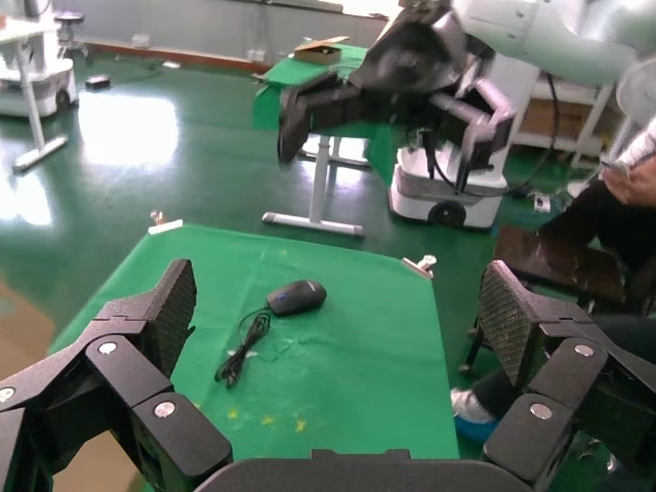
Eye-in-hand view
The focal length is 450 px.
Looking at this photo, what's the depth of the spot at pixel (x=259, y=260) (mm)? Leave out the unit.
779

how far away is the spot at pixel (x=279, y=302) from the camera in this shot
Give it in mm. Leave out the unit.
675

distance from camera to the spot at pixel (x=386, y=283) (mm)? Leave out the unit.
744

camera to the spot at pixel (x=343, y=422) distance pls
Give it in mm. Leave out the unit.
542

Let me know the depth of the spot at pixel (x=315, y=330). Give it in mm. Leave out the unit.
658

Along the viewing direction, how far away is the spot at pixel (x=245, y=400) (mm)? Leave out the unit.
558

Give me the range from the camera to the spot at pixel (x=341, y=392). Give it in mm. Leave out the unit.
577

